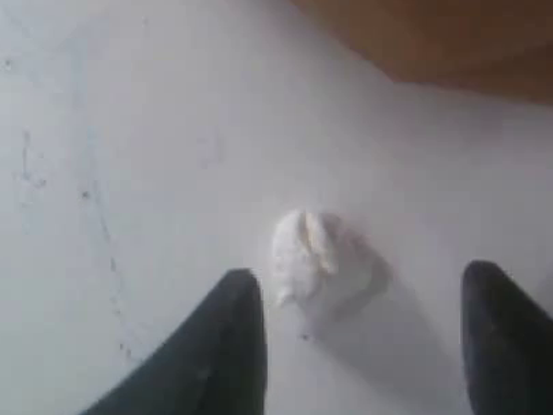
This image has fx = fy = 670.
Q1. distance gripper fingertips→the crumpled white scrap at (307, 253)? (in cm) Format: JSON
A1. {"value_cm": 3.2}

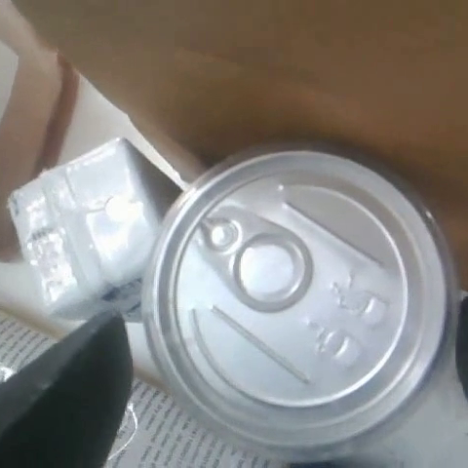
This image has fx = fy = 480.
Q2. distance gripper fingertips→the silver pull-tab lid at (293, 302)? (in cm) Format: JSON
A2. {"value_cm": 1.7}

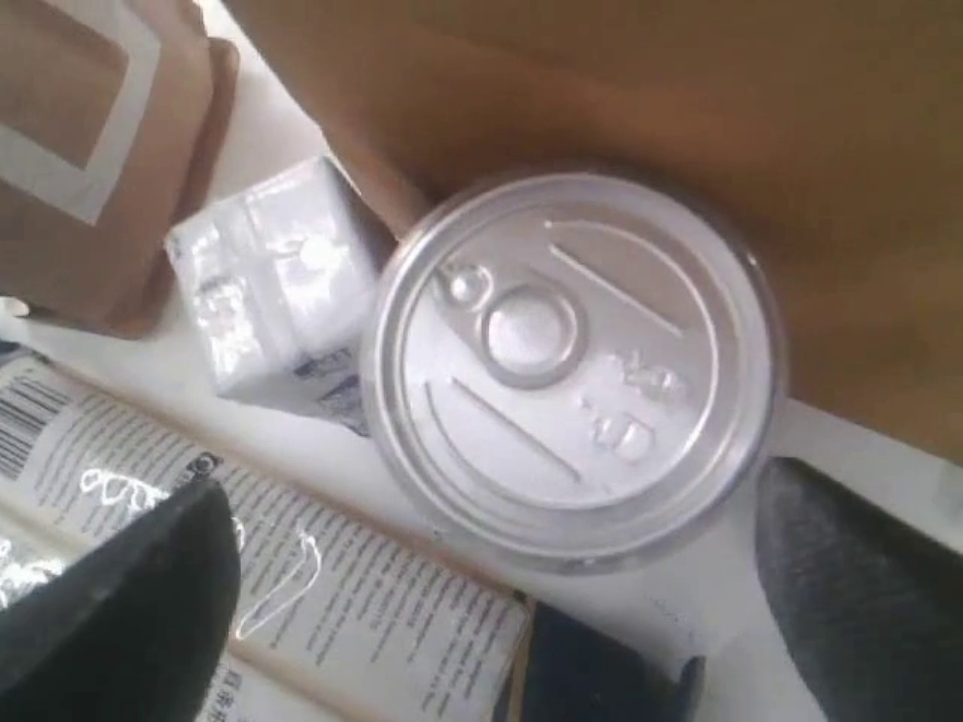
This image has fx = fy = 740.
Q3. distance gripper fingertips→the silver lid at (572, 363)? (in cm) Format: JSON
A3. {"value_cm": 3.2}

